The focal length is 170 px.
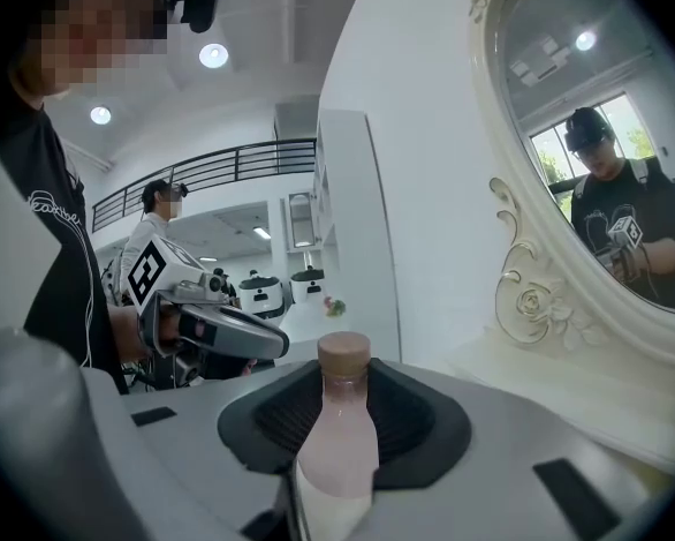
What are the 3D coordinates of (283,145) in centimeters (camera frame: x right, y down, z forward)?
(-105.3, -241.8, 290.9)

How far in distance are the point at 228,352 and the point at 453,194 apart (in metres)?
0.55

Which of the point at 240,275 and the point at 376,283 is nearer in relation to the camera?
the point at 376,283

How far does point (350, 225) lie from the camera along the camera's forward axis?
0.75m

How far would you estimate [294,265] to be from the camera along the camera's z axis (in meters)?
2.75

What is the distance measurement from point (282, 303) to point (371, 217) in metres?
1.68

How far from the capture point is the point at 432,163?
1.404 ft

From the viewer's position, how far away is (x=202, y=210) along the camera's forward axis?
253.0cm

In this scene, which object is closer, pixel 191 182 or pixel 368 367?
pixel 368 367

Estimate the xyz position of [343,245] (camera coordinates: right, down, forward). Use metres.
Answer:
(0.027, -0.110, 0.748)

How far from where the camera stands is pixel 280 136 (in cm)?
325.3

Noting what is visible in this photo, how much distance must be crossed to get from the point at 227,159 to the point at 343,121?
3149mm

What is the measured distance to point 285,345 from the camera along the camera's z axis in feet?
0.52

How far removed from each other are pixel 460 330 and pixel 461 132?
20.32 inches

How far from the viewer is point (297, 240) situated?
1659 millimetres

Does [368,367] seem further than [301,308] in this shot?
No

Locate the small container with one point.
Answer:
(334, 455)

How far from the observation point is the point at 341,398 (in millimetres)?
98
